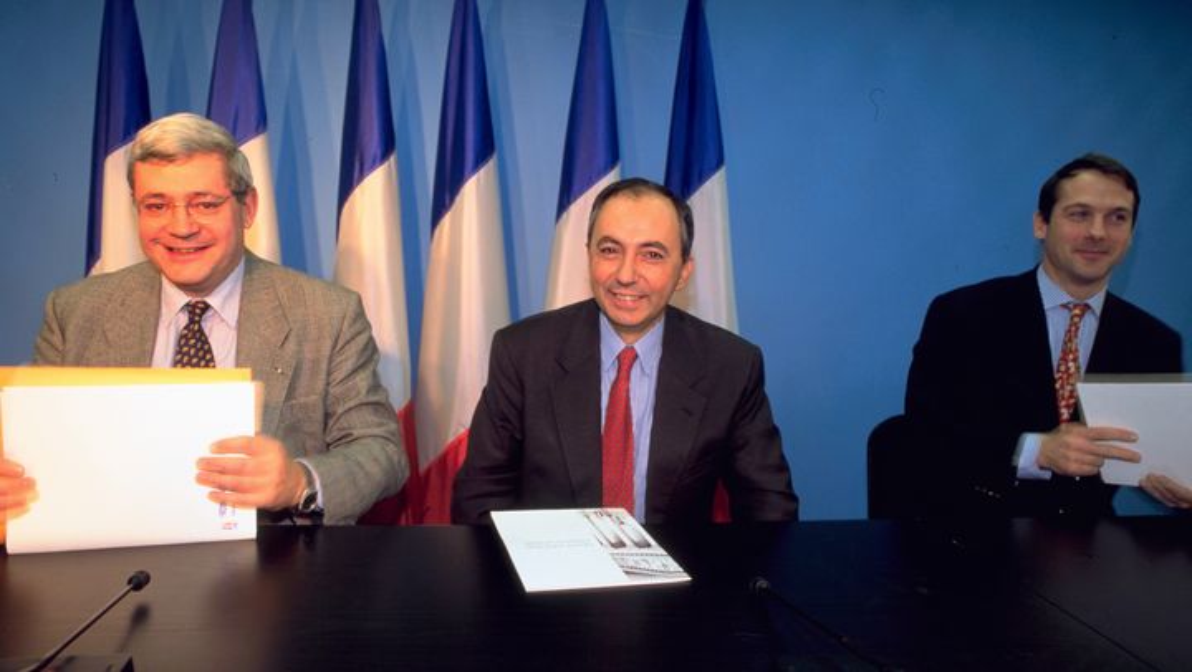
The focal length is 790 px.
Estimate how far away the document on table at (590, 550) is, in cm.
135.0
